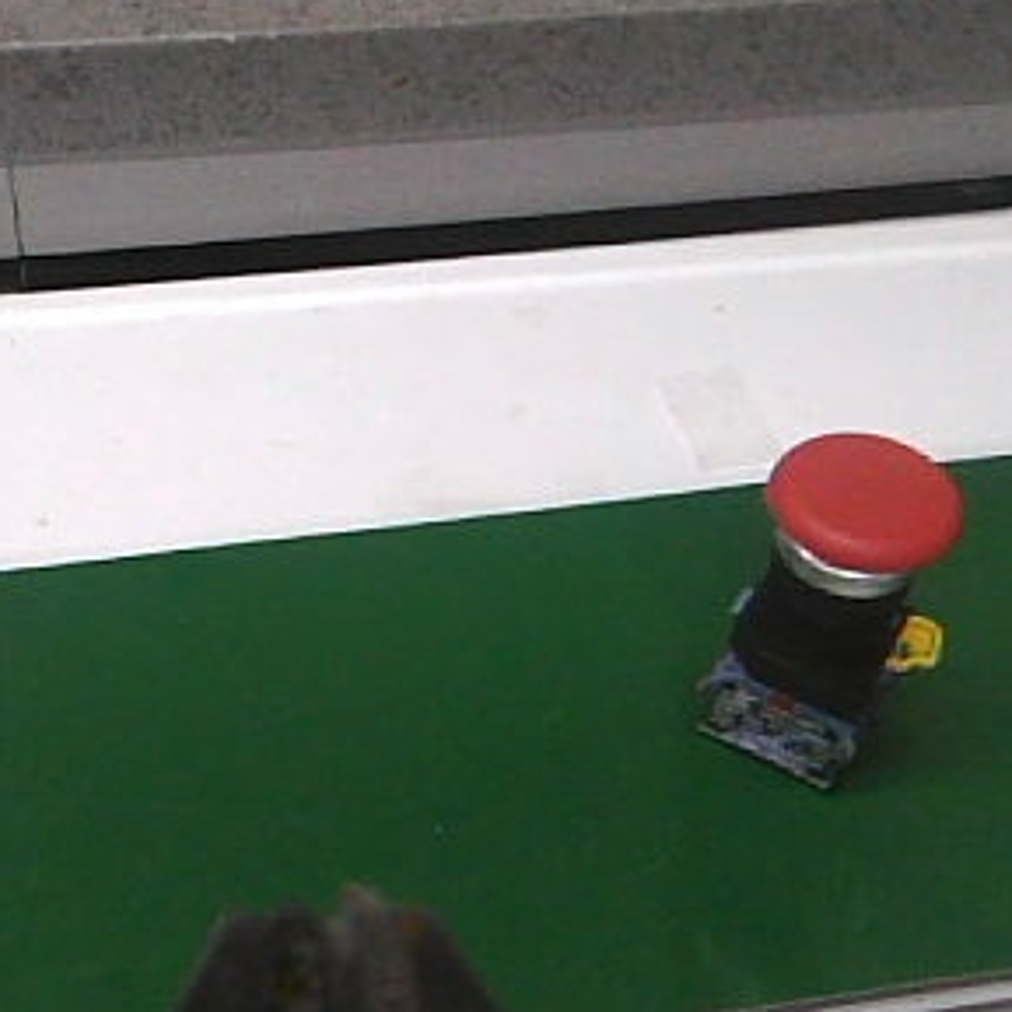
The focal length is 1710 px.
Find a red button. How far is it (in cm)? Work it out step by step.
Position in the image: (859, 498)
Endpoints: (772, 504), (961, 504)
Size in the image = 961 - 772 = 189 px
Physical size: about 3.7 cm
Distance from the camera = focal length * physical size / size in the image = 1710 * 3.7 / 189 = 33.5 cm
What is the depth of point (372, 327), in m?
0.603
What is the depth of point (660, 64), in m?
0.577
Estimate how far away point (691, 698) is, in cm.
40.5
